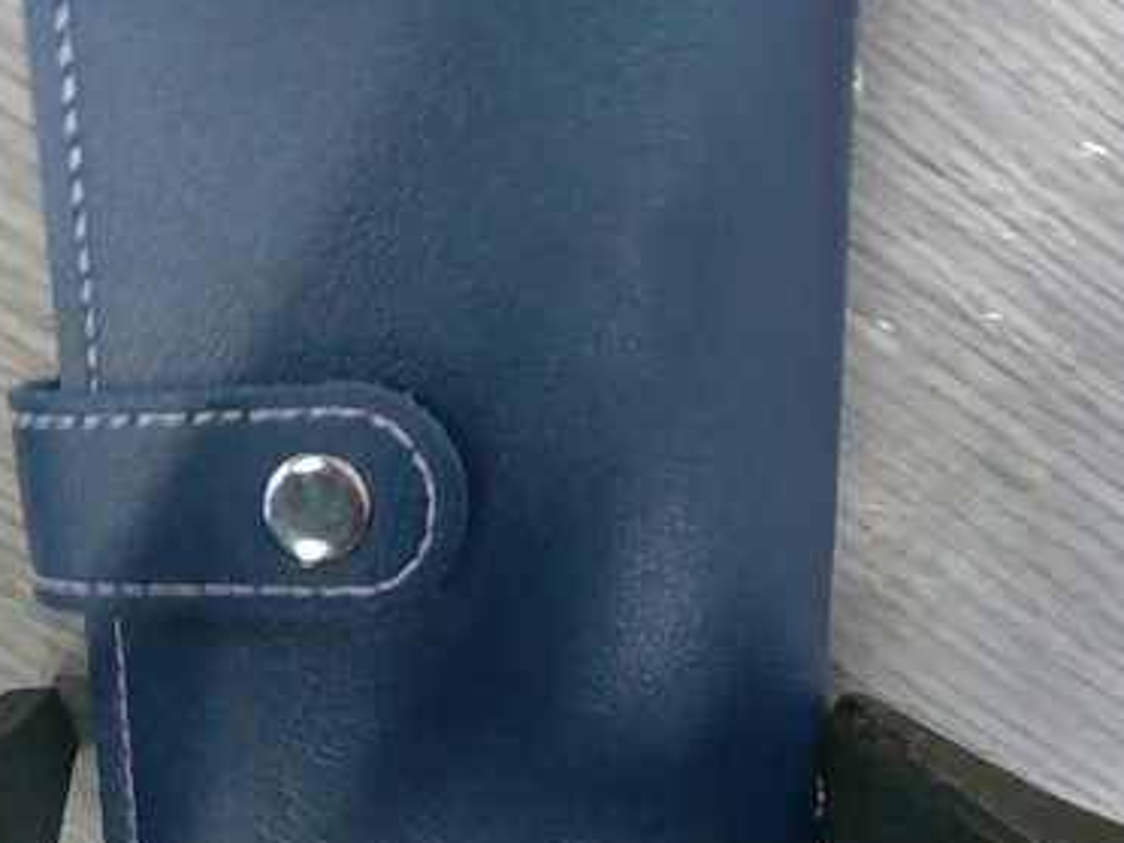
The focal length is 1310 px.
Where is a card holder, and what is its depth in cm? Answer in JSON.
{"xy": [448, 110], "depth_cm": 11.2}
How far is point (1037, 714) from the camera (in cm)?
15.0
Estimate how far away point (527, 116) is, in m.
0.112
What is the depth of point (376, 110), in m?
0.112
